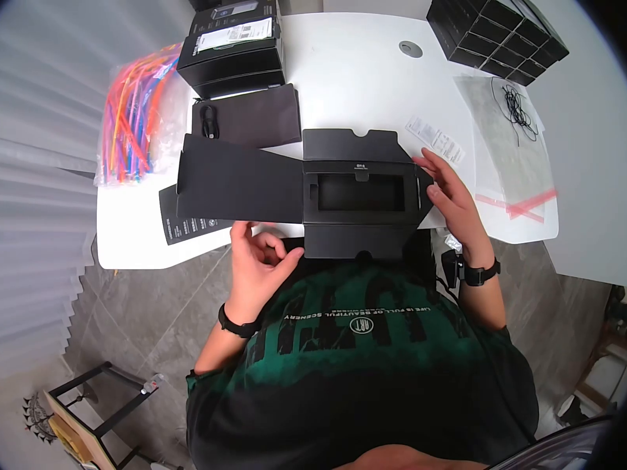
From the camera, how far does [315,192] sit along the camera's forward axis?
1.186 feet

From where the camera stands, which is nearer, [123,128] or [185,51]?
[185,51]

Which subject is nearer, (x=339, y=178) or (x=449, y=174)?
(x=449, y=174)

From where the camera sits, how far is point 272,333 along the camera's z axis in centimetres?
27.1

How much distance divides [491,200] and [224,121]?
551mm

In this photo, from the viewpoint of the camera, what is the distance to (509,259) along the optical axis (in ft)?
3.58

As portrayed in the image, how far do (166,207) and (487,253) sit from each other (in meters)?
0.53

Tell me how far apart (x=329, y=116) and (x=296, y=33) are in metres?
0.26

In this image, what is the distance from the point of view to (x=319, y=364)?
0.722 ft

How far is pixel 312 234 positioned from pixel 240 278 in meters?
0.12

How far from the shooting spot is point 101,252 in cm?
41.5

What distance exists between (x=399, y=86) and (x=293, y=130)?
0.25 meters

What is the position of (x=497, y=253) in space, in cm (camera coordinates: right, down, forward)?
(108.8, 10.0, 111.1)

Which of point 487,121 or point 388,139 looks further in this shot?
point 487,121

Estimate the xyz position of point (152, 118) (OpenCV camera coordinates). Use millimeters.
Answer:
(-335, -254, 385)

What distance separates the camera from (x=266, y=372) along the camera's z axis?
0.23 meters

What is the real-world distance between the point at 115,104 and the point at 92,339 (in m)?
1.76

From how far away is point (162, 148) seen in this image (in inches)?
15.41

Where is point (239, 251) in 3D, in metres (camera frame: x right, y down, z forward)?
(-0.095, 0.021, 0.299)

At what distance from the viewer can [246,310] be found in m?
0.34

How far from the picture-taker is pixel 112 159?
0.36m
